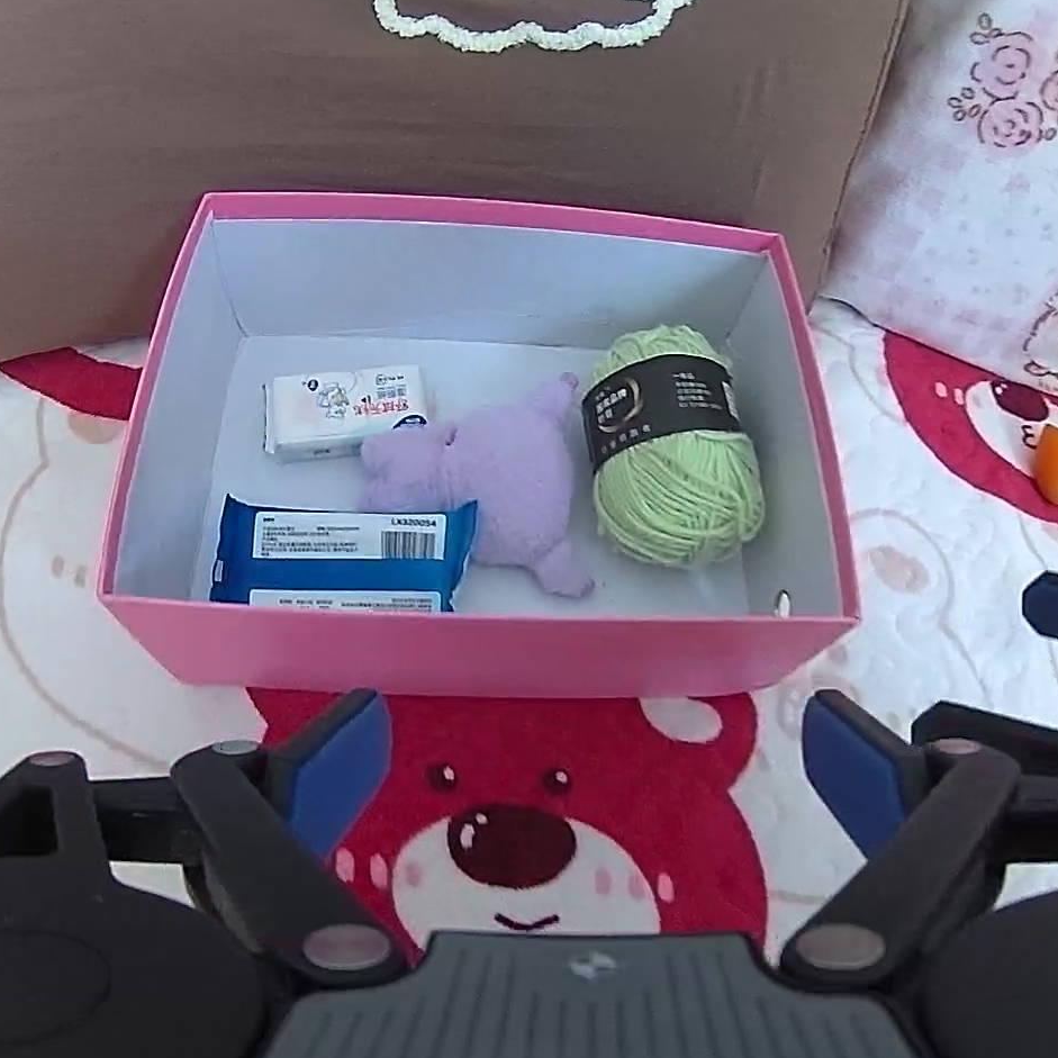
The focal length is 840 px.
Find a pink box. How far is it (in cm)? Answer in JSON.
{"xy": [489, 294], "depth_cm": 42.3}
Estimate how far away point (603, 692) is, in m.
0.37
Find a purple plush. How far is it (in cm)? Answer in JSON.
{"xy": [508, 457], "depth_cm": 38.7}
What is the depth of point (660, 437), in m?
0.37
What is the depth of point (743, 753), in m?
0.38
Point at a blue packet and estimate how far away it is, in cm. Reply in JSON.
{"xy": [277, 558], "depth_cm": 36.0}
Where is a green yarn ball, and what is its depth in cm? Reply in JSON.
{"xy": [683, 497], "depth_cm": 36.2}
